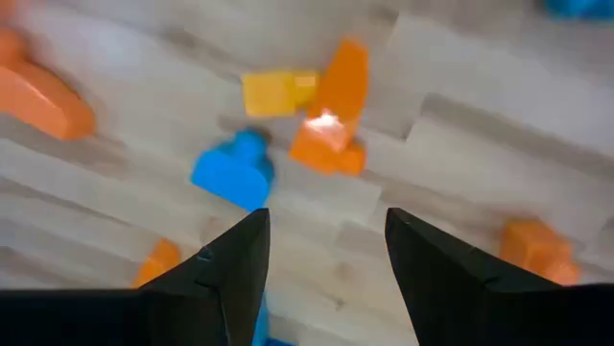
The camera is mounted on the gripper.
Operator: If you numbered the orange block at pixel (39, 100) and the small yellow block at pixel (278, 90) from right to left, which would get number 1: the orange block at pixel (39, 100) or the small yellow block at pixel (278, 90)?
[a] the small yellow block
[b] the orange block
Robot: a
Operator: Which has less clearance from the photo's top edge, the small yellow block at pixel (278, 90) or the blue block at pixel (233, 173)?
[a] the blue block
[b] the small yellow block
Robot: b
Operator: In a horizontally flipped copy of this photo, which side of the small yellow block at pixel (278, 90) would the orange block at pixel (39, 100) be on: right or left?
[a] right
[b] left
Robot: a
Operator: If a gradient fades the image to black at its bottom edge, which of the blue block at pixel (233, 173) or the small yellow block at pixel (278, 90) would be dimmed more?
[a] the small yellow block
[b] the blue block
Robot: b
